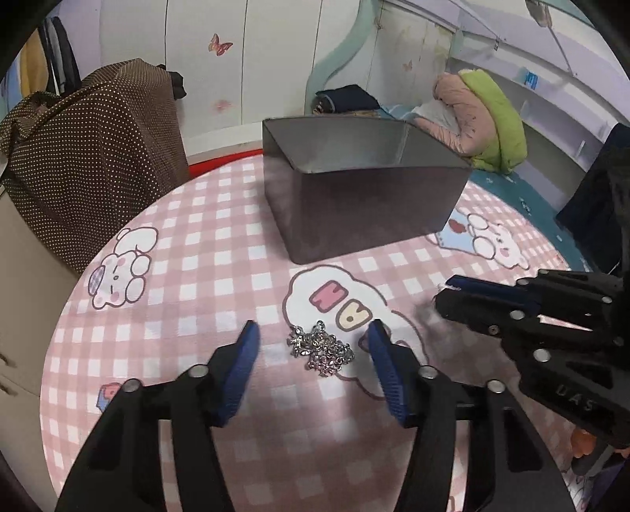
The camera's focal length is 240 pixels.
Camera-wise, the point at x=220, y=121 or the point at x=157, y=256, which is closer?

The point at x=157, y=256

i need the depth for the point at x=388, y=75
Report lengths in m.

1.247 metres

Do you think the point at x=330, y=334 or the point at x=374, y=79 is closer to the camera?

The point at x=330, y=334

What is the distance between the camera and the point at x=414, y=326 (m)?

0.139 metres

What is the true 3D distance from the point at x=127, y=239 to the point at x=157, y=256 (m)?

0.046 metres

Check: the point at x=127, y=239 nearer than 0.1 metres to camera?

Nope

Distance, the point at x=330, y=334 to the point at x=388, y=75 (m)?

1.795 metres

